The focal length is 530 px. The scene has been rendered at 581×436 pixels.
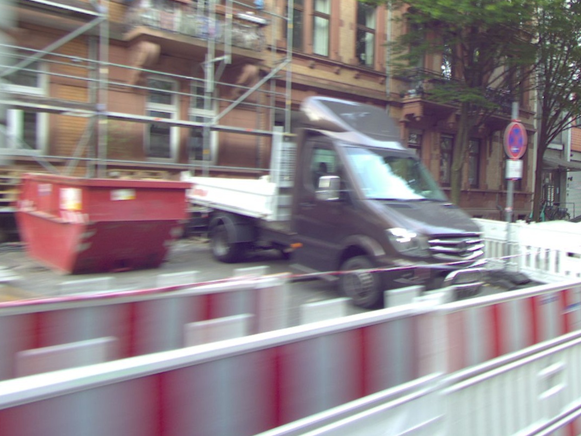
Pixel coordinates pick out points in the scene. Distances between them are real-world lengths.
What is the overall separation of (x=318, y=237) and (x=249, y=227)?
2.35 metres

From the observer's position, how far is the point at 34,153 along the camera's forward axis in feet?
39.0

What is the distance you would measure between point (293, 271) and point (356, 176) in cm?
260

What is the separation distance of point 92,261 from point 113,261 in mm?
333

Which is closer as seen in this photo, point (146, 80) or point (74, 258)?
point (74, 258)

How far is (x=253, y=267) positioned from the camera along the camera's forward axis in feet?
31.3

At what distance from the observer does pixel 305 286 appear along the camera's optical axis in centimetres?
827

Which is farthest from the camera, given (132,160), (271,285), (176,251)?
(132,160)

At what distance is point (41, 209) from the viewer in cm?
902

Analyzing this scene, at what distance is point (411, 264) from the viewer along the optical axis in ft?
21.4

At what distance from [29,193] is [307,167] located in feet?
16.7

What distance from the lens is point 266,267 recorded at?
9586 mm

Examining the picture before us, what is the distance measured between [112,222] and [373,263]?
383 cm

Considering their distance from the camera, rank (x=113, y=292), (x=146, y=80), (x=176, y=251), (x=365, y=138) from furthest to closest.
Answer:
(x=146, y=80) > (x=176, y=251) > (x=365, y=138) > (x=113, y=292)

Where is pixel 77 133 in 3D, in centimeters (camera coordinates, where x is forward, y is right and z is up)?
(1220, -481, 185)

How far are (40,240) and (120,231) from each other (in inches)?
77.1

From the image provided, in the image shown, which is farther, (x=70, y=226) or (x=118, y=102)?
(x=118, y=102)

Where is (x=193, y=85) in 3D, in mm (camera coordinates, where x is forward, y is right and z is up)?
(13409, -2417, 3201)

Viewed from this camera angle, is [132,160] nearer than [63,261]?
No

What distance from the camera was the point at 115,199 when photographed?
7880 millimetres

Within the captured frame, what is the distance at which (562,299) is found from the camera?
806 cm

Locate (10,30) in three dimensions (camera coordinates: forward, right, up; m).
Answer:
(3.30, -1.72, 1.11)

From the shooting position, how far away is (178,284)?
25.0 feet
